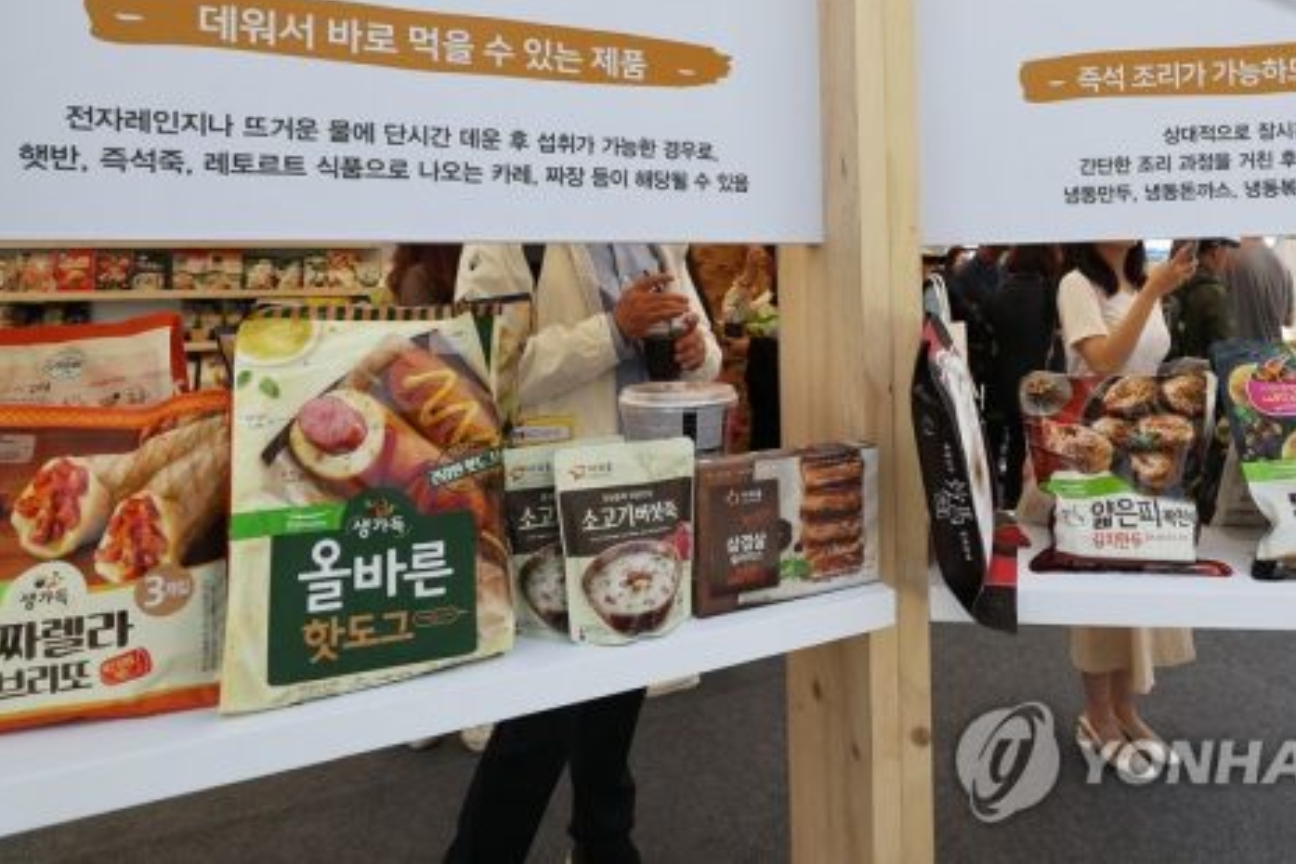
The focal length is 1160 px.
The black product package at x=960, y=486 appears at a camera distance of 909 mm.
The range from the camera to the point at x=1105, y=450 is 1036 mm.
Judging by eye, the point at x=879, y=34 is 1005 mm from the camera.
distance from the black product package at x=960, y=486 to the point at x=879, y=34 is roughly 389 mm
The depth of the point at x=1289, y=174 is 1001 mm.
